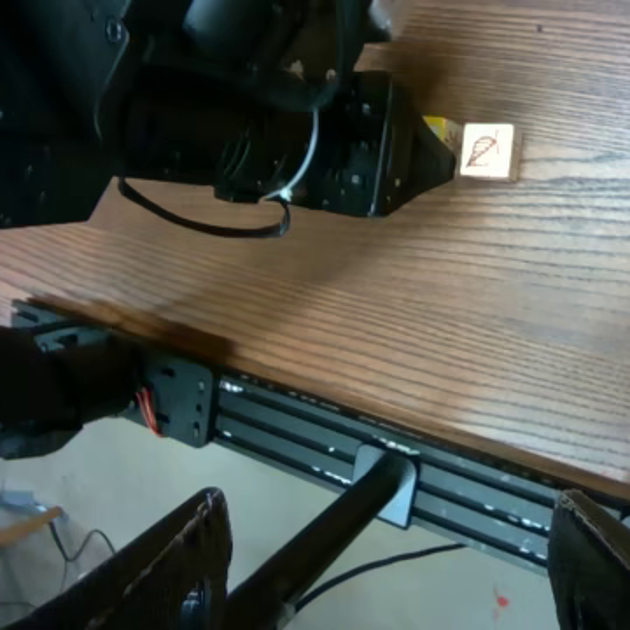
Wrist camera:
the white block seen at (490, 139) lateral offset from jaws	Right: 0.059 meters.
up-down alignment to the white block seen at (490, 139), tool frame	Up: 0.026 meters.
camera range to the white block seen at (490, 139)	0.332 meters.
